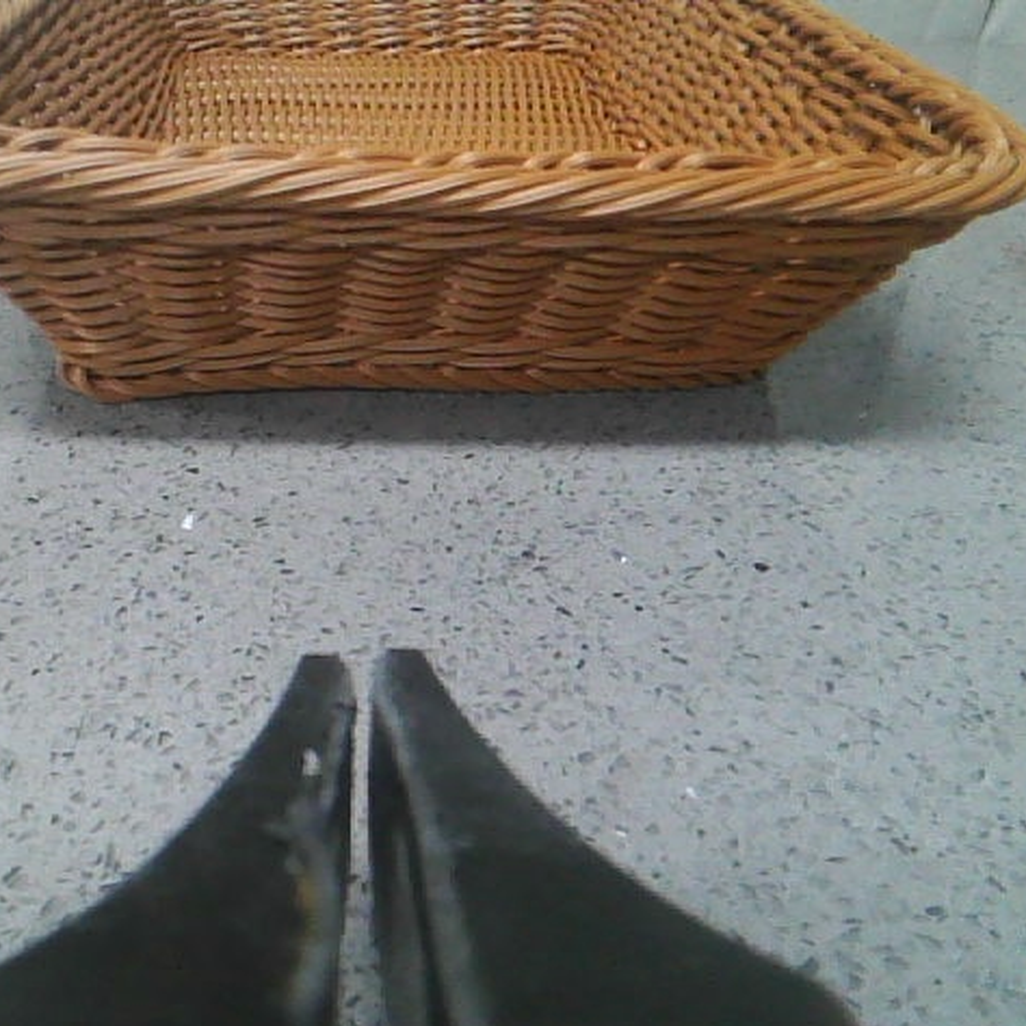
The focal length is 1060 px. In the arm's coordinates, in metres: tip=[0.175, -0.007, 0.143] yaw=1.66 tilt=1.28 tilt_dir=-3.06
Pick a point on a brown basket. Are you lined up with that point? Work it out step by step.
Brown basket: at (423, 284)
Where the gripper would land if lowered straight down: (335, 970)
Gap right in the image ≈ 0.016 m
Gap up in the image ≈ 0.130 m
Image right, in the arm's axes = (cos(yaw), sin(yaw)) = (cos(1.66), sin(1.66)) = (-0.089, 0.996)
Image up, in the arm's axes = (-sin(yaw), cos(yaw)) = (-0.996, -0.089)
Move = gap right × image right + gap up × image up = 0.016 × (-0.089, 0.996) + 0.130 × (-0.996, -0.089) = (-0.131, 0.004) m
New position = tip + move = (0.175, -0.007) + (-0.131, 0.004) = (0.044, -0.003) m
Distance to move = √((-0.131)² + 0.004²) = 0.131 m
Lined up (within 0.02 m)? 0.131 ≥ 0.02, so no
